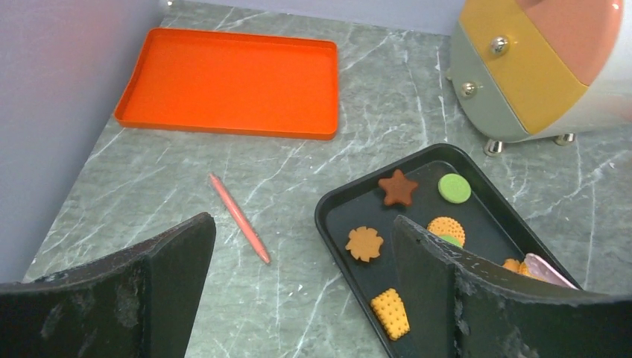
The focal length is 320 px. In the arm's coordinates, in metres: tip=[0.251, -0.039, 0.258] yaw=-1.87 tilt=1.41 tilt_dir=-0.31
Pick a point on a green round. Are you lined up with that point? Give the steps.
Green round: at (454, 190)
Where the gripper would land if lowered vertically: (289, 304)
Error right in the picture: about 0.218 m
Error up in the picture: about 0.150 m
Picture right, in the arm's axes = (cos(yaw), sin(yaw)) = (cos(-1.87), sin(-1.87)) = (-0.295, -0.956)
Picture up, in the arm's axes = (-sin(yaw), cos(yaw)) = (0.956, -0.295)
Move = error right * picture right + error up * picture up = 0.218 * (-0.295, -0.956) + 0.150 * (0.956, -0.295) = (0.079, -0.253) m
Target = tip + move = (0.251, -0.039) + (0.079, -0.253) = (0.330, -0.292) m
Length of the move = sqrt(0.079^2 + (-0.253)^2) = 0.265 m
Lined up (within 0.02 m)? 0.265 >= 0.02, so no
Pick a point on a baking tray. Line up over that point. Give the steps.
Baking tray: at (220, 82)
Where the gripper would land if lowered vertically: (289, 304)
Error right in the picture: about -0.128 m
Error up in the picture: about 0.331 m
Picture right, in the arm's axes = (cos(yaw), sin(yaw)) = (cos(-1.87), sin(-1.87)) = (-0.295, -0.956)
Picture up, in the arm's axes = (-sin(yaw), cos(yaw)) = (0.956, -0.295)
Move = error right * picture right + error up * picture up = -0.128 * (-0.295, -0.956) + 0.331 * (0.956, -0.295) = (0.354, 0.025) m
Target = tip + move = (0.251, -0.039) + (0.354, 0.025) = (0.605, -0.014) m
Length of the move = sqrt(0.354^2 + 0.025^2) = 0.355 m
Lined up to begin with (within 0.02 m)? 0.355 >= 0.02, so no
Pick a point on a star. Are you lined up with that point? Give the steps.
Star: at (398, 186)
Where the gripper would land if lowered vertically: (289, 304)
Error right in the picture: about 0.135 m
Error up in the picture: about 0.146 m
Picture right, in the arm's axes = (cos(yaw), sin(yaw)) = (cos(-1.87), sin(-1.87)) = (-0.295, -0.956)
Picture up, in the arm's axes = (-sin(yaw), cos(yaw)) = (0.956, -0.295)
Move = error right * picture right + error up * picture up = 0.135 * (-0.295, -0.956) + 0.146 * (0.956, -0.295) = (0.100, -0.172) m
Target = tip + move = (0.251, -0.039) + (0.100, -0.172) = (0.351, -0.211) m
Length of the move = sqrt(0.100^2 + (-0.172)^2) = 0.199 m
Lined up (within 0.02 m)? 0.199 >= 0.02, so no
